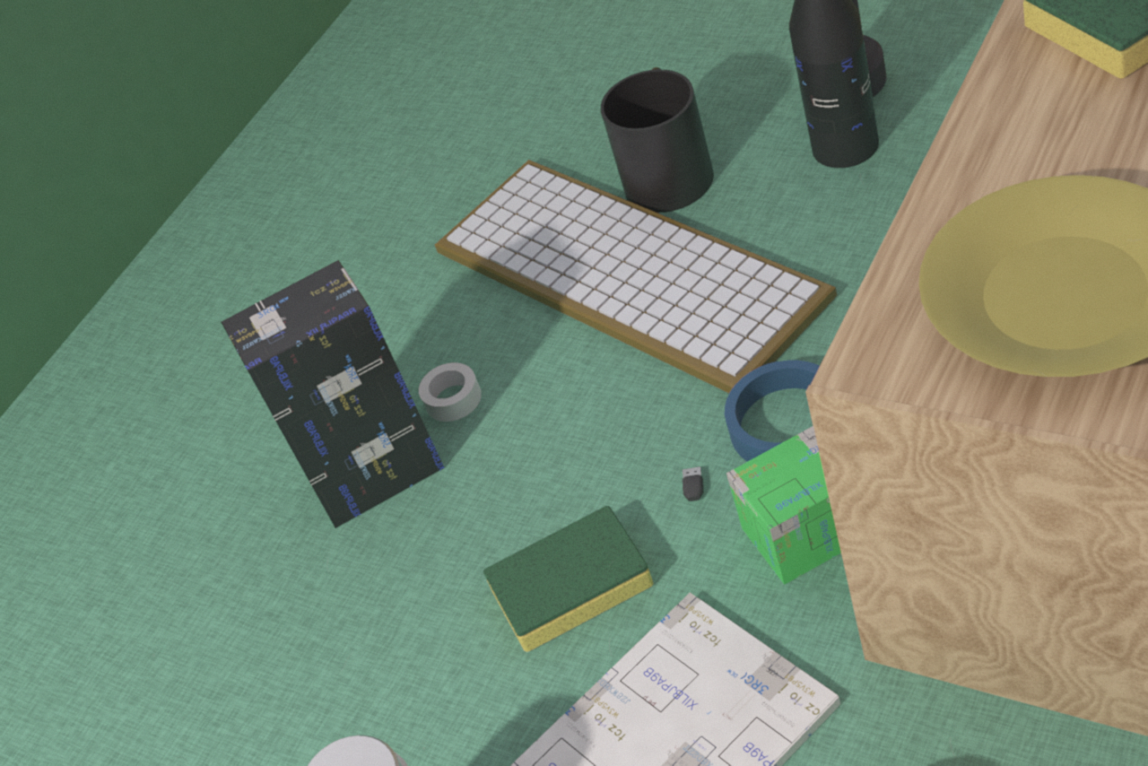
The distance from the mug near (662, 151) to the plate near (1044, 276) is 55 cm.
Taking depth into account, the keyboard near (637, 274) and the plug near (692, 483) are 24 cm apart.
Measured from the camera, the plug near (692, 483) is 132 cm away.
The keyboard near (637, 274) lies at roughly 148 cm from the camera.
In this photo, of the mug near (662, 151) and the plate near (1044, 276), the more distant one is the mug.
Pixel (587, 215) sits 155 cm from the camera.
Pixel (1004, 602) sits 106 cm from the camera.
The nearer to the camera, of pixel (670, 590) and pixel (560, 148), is pixel (670, 590).
